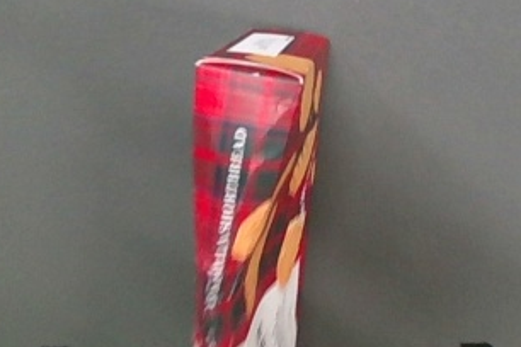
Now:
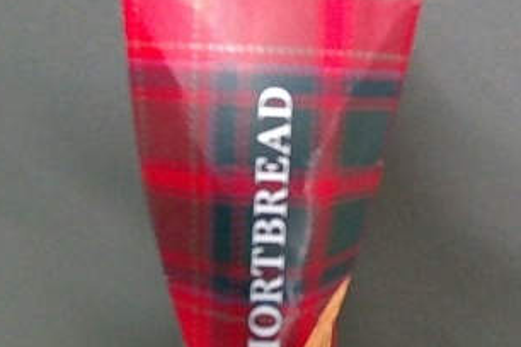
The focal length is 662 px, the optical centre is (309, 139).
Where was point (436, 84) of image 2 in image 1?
[343, 104]
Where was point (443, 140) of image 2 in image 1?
[349, 134]
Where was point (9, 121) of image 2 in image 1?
[105, 136]
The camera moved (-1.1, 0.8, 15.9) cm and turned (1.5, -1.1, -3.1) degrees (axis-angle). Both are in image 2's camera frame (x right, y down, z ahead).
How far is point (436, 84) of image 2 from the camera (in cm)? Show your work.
Same point in image 1: (343, 104)
Lens distortion: small
Corrected for the turn = (343, 104) rotated by (-1.5, 1.1, 3.1) degrees = (357, 124)
Shift in x = 357 - 436 = -79 px
Pixels from centre = 357 - 309 = 48 px
Depth = (focal length * move right - pixels from centre * move ahead) / shift = (662 * (-1.1) - 48 * 15.9) / (-79) = (-728.2 - 763.2) / (-79) = -1491.4 / (-79) = 18.9 cm
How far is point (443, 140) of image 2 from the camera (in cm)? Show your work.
Same point in image 1: (349, 134)
Lens distortion: small
Corrected for the turn = (349, 134) rotated by (-1.5, 1.1, 3.1) degrees = (362, 154)
Shift in x = 362 - 443 = -81 px
Pixels from centre = 362 - 309 = 53 px
Depth = (focal length * move right - pixels from centre * move ahead) / shift = (662 * (-1.1) - 53 * 15.9) / (-81) = (-728.2 - 842.7) / (-81) = -1570.9 / (-81) = 19.4 cm
